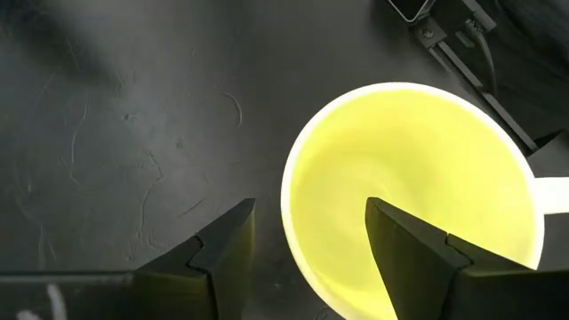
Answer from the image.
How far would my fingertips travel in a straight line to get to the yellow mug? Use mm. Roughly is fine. 60
